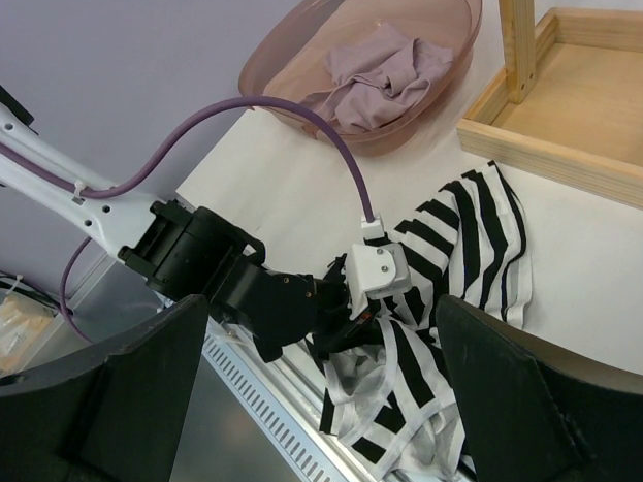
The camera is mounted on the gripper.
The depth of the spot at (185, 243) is 0.33 m.
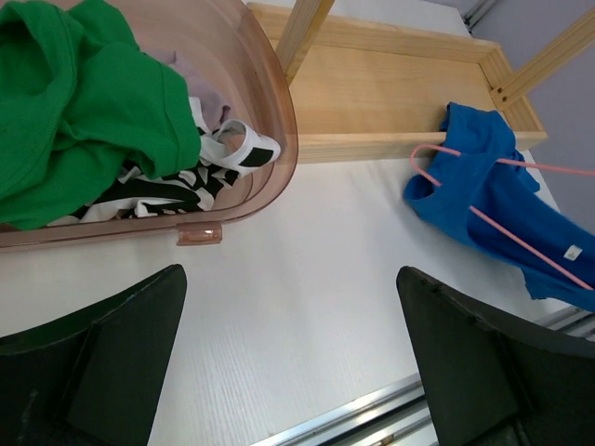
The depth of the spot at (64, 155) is 0.27 m.
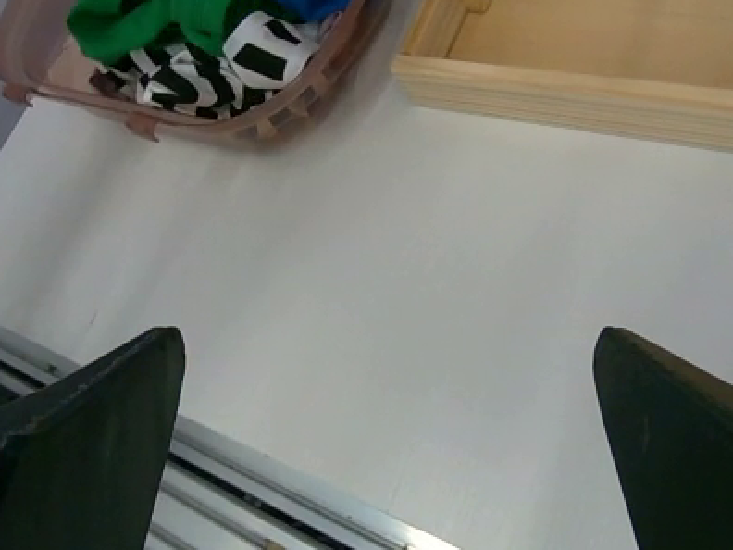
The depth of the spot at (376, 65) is 0.65 m.
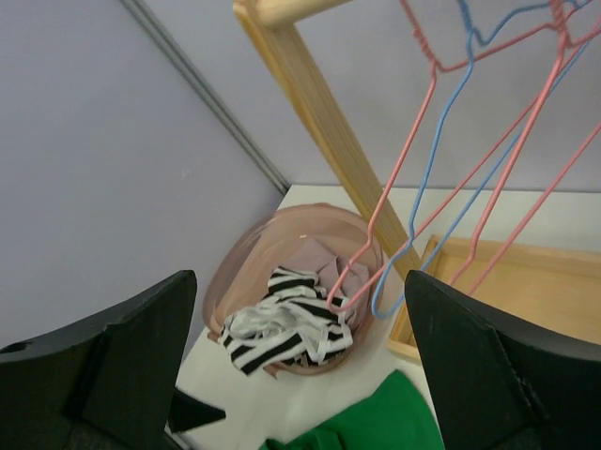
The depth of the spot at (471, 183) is 0.78 m.
